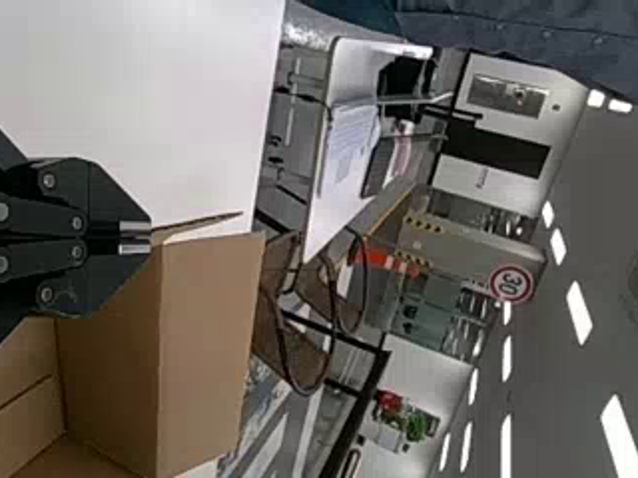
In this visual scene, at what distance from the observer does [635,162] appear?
4.815 meters

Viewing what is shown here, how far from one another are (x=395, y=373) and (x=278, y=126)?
315.76 inches

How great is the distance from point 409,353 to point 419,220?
119.57 inches

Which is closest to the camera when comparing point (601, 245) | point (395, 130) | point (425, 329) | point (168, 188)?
point (168, 188)

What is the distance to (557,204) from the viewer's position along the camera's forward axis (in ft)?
25.797

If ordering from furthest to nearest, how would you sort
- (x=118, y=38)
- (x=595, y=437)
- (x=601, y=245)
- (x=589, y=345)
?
(x=601, y=245)
(x=589, y=345)
(x=595, y=437)
(x=118, y=38)

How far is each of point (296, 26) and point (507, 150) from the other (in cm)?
797.7

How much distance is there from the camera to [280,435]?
4541 millimetres

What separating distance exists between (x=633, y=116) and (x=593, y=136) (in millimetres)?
1663

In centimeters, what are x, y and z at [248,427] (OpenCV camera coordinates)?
(-57.9, 154.8, 353.5)

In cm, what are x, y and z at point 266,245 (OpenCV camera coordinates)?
(-20.3, 2.7, 166.7)

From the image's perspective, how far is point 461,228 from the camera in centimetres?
794.4

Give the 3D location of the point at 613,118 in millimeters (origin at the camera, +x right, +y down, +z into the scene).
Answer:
(4244, -1744, 6121)

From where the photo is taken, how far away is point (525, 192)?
29.627ft

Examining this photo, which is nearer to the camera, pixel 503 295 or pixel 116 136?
pixel 116 136

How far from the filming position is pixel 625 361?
358.1 centimetres

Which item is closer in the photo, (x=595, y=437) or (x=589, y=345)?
(x=595, y=437)

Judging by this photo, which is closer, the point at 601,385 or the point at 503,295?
the point at 601,385

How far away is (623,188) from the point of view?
193.07 inches

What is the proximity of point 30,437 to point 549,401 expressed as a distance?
5643 mm

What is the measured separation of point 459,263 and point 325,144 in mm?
7188

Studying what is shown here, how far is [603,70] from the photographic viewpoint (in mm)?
829

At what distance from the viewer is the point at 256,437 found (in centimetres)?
383.7
